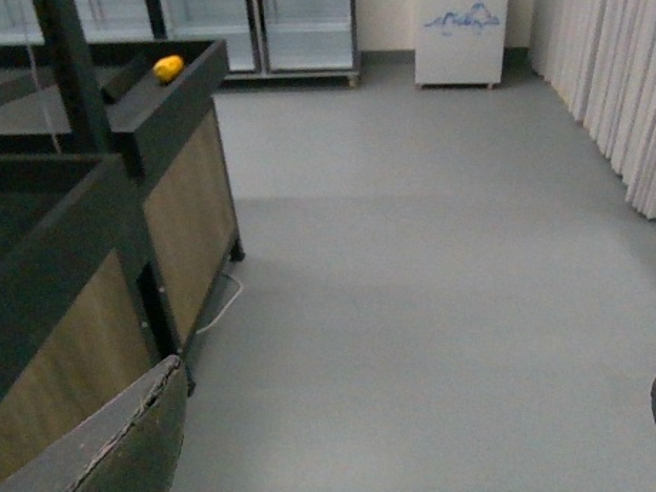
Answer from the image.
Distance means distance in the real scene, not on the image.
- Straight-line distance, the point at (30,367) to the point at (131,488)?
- Estimated: 81.2 cm.
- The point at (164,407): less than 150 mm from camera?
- Yes.
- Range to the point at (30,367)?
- Maybe 79.2 cm.
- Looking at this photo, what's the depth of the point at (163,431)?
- Close to 9.1 cm.
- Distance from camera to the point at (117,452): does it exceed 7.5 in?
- No.
